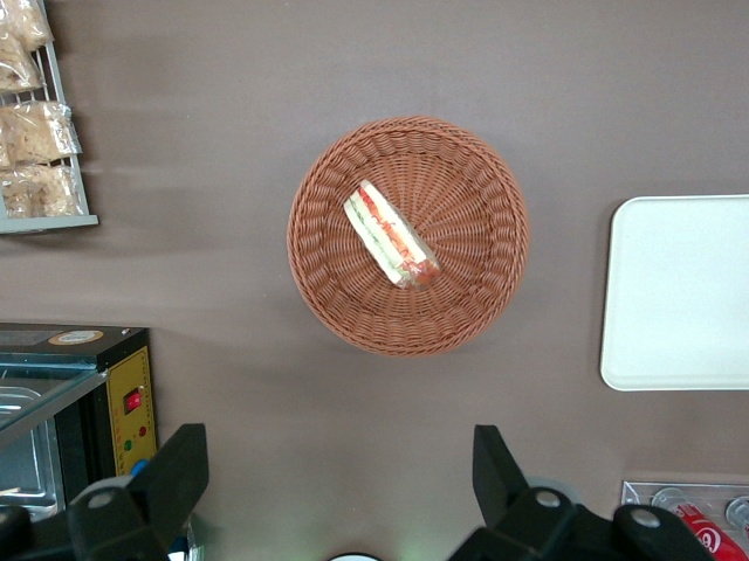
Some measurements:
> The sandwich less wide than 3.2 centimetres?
No
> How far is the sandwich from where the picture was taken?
51.0 centimetres
